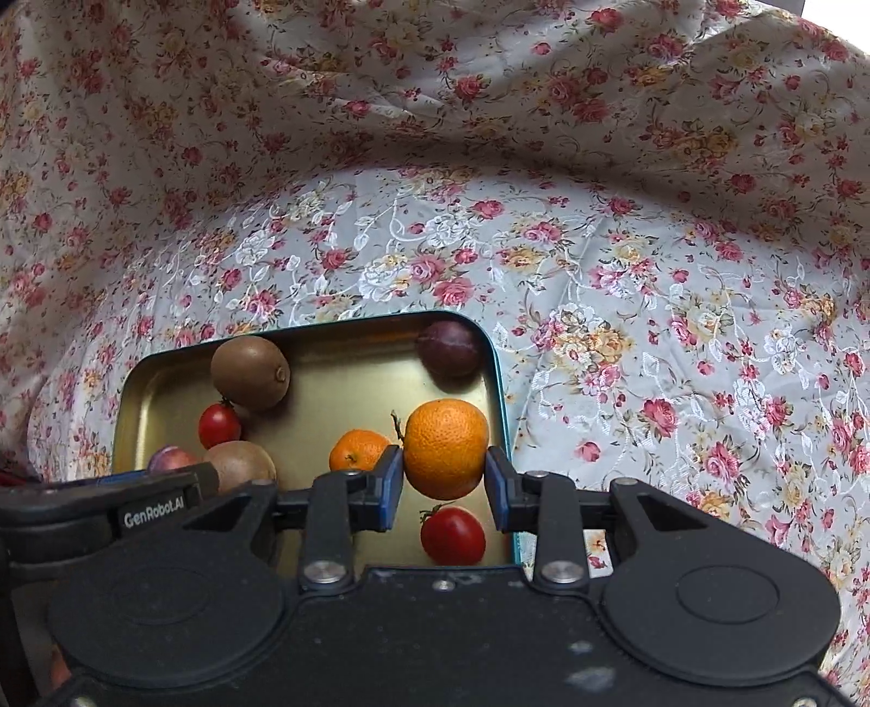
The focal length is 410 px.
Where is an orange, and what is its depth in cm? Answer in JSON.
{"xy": [445, 433], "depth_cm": 13.8}
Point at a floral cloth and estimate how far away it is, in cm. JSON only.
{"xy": [635, 187], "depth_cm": 32.9}
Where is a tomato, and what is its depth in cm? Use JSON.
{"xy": [451, 533], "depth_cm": 20.5}
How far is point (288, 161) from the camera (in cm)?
40.2
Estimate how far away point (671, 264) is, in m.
0.290
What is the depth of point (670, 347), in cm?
26.1
